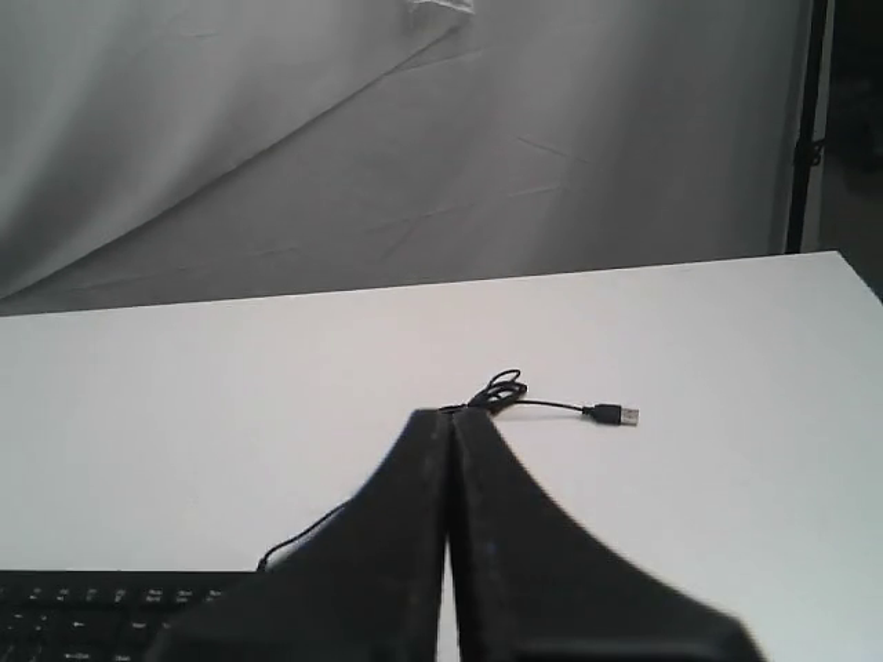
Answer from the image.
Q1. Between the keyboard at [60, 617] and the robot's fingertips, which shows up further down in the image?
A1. The keyboard at [60, 617] is further down in the image.

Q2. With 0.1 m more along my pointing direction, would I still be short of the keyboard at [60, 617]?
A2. yes

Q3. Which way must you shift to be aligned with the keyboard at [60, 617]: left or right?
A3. It's left for the keyboard at [60, 617].

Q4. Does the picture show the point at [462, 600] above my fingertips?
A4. No.

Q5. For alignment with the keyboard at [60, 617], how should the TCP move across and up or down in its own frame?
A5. It's 0.223 m left and 0.240 m down in the gripper's frame.

